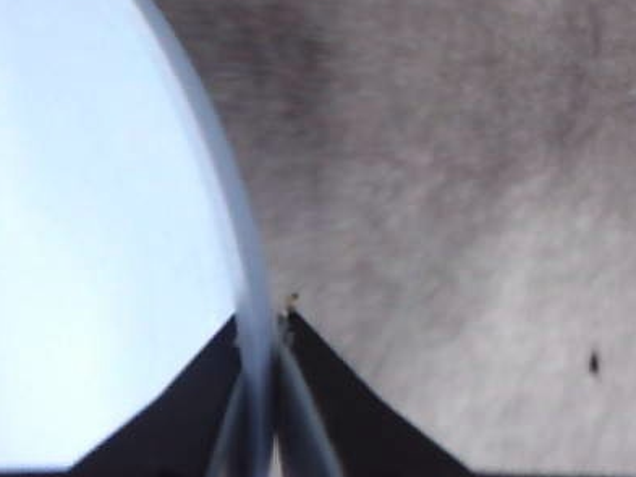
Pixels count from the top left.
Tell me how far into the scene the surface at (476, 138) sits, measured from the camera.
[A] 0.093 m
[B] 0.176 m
[B]

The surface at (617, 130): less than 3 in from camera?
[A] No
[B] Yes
[A]

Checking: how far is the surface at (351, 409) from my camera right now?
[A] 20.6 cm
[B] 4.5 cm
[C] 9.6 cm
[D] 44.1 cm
[C]

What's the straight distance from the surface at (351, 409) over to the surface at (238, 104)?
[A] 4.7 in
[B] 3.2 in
[A]

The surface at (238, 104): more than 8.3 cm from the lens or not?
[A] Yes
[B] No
[A]

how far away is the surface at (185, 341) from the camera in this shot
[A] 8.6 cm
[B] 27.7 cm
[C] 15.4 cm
[C]

